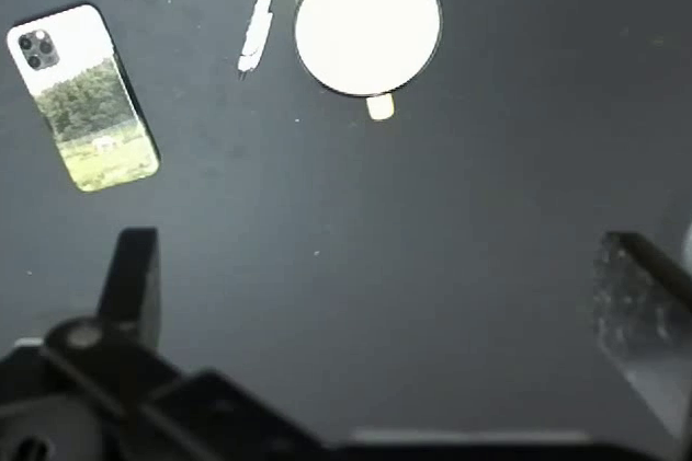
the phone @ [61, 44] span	6.0 inches.
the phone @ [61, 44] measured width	2.9 inches.
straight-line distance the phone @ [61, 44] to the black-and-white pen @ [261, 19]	6.1 inches.
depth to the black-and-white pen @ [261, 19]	23.8 inches.
